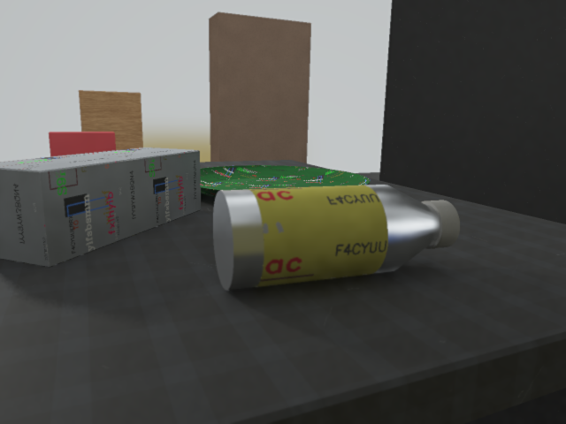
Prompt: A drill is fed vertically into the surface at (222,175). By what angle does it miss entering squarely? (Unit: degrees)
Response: 22

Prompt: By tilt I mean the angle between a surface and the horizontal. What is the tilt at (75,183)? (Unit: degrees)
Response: 90

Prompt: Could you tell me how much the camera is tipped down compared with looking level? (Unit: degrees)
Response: 12

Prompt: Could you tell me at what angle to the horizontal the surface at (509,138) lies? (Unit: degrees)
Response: 90

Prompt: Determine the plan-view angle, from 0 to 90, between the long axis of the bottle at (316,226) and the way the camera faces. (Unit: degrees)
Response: 70

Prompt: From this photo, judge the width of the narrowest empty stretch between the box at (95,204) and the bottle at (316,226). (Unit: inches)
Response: 4

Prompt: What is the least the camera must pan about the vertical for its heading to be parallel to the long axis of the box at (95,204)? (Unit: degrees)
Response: 19

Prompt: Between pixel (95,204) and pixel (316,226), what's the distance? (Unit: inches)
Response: 6

